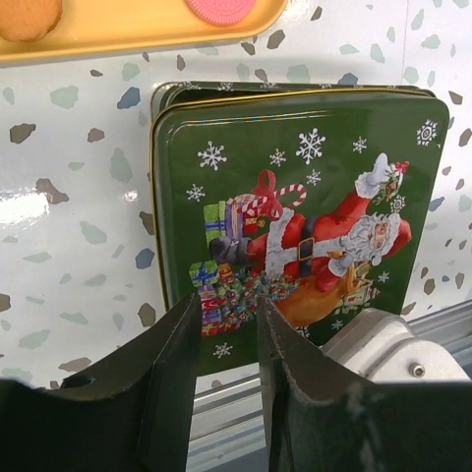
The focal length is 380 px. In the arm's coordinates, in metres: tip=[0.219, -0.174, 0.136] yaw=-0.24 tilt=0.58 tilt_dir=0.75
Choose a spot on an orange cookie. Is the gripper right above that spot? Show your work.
Orange cookie: pixel (21, 20)
Going straight down, the gripper lands at: (194, 247)
Gap right in the picture ≈ -0.068 m
Gap up in the picture ≈ 0.107 m
Picture right, in the arm's axes = (cos(yaw), sin(yaw)) = (cos(-0.24), sin(-0.24)) = (0.971, -0.238)
Picture up, in the arm's axes = (-sin(yaw), cos(yaw)) = (0.238, 0.971)
Move = gap right · picture right + gap up · picture up = -0.068 · (0.971, -0.238) + 0.107 · (0.238, 0.971) = (-0.041, 0.120) m
Target = tip + move = (0.219, -0.174) + (-0.041, 0.120) = (0.178, -0.054) m
Distance to move = √((-0.041)² + 0.120²) = 0.127 m
Lined up (within 0.02 m)? 0.127 ≥ 0.02, so no
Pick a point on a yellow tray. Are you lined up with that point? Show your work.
Yellow tray: pixel (92, 25)
Going straight down, the gripper lands at: (194, 247)
Gap right in the picture ≈ -0.037 m
Gap up in the picture ≈ 0.109 m
Picture right, in the arm's axes = (cos(yaw), sin(yaw)) = (cos(-0.24), sin(-0.24)) = (0.971, -0.238)
Picture up, in the arm's axes = (-sin(yaw), cos(yaw)) = (0.238, 0.971)
Move = gap right · picture right + gap up · picture up = -0.037 · (0.971, -0.238) + 0.109 · (0.238, 0.971) = (-0.010, 0.115) m
Target = tip + move = (0.219, -0.174) + (-0.010, 0.115) = (0.209, -0.059) m
Distance to move = √((-0.010)² + 0.115²) = 0.115 m
Lined up (within 0.02 m)? 0.115 ≥ 0.02, so no
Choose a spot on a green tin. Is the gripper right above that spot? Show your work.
Green tin: pixel (292, 189)
Going straight down, the gripper lands at: (194, 247)
Gap right in the picture ≈ 0.054 m
Gap up in the picture ≈ 0.028 m
Picture right, in the arm's axes = (cos(yaw), sin(yaw)) = (cos(-0.24), sin(-0.24)) = (0.971, -0.238)
Picture up, in the arm's axes = (-sin(yaw), cos(yaw)) = (0.238, 0.971)
Move = gap right · picture right + gap up · picture up = 0.054 · (0.971, -0.238) + 0.028 · (0.238, 0.971) = (0.059, 0.014) m
Target = tip + move = (0.219, -0.174) + (0.059, 0.014) = (0.278, -0.160) m
Distance to move = √(0.059² + 0.014²) = 0.061 m
Lined up (within 0.02 m)? 0.061 ≥ 0.02, so no
